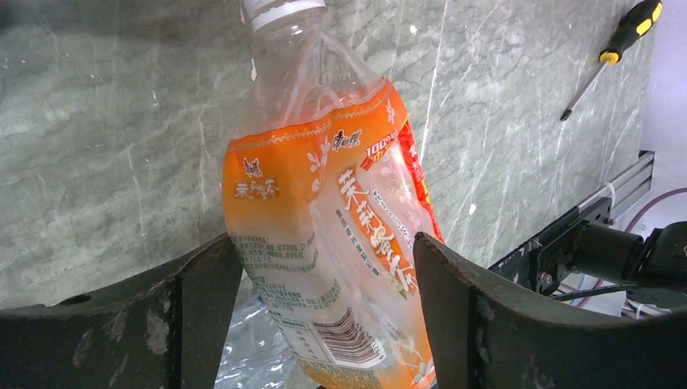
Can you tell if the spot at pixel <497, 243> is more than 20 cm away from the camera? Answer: Yes.
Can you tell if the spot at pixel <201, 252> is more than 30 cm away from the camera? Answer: No.
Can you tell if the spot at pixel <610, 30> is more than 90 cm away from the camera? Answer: No.
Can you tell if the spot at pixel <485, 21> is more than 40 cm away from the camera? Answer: No.
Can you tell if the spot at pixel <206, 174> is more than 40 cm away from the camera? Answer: No.
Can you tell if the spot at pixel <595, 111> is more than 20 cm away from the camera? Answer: Yes.
